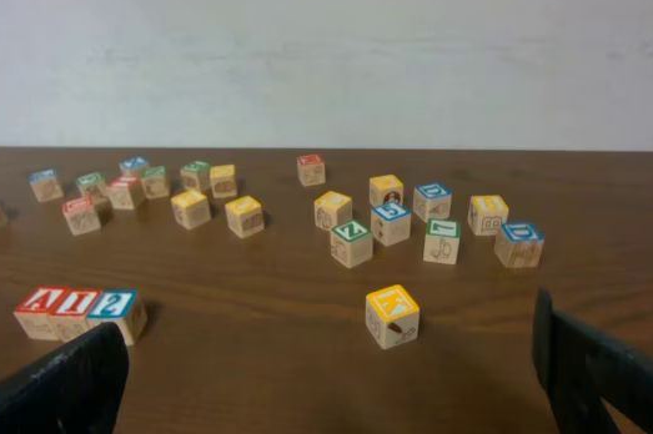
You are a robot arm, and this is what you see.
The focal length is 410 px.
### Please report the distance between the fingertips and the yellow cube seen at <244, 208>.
34.2 cm

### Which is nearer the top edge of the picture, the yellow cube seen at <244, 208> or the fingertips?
the yellow cube seen at <244, 208>

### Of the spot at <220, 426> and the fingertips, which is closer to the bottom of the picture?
the spot at <220, 426>

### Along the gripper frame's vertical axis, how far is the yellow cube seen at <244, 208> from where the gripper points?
10.6 cm down

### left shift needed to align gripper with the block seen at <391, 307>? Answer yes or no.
no

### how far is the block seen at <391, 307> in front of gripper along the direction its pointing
16.7 cm

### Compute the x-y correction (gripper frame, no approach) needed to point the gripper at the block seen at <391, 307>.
5.0 cm right; 11.8 cm down

